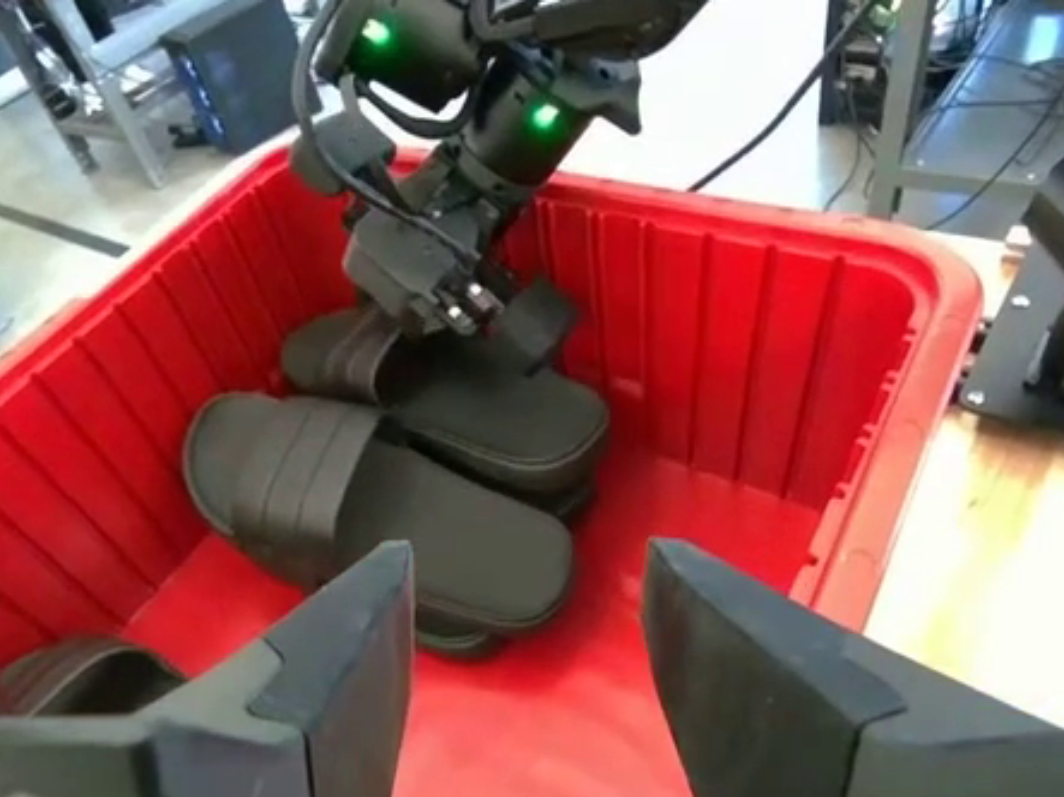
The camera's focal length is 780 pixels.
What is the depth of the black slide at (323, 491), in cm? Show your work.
Real span ≈ 25.1 cm
Endpoints: (193, 426), (558, 608)
Span in the image = √((558 − 193)² + (608 − 426)²) = 408 px
Distance = focal length × real span / span in the image = 780 × 25.1 / 408 = 48.0 cm
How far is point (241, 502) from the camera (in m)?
0.454
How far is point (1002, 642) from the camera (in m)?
0.422
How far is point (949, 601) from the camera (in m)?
0.445
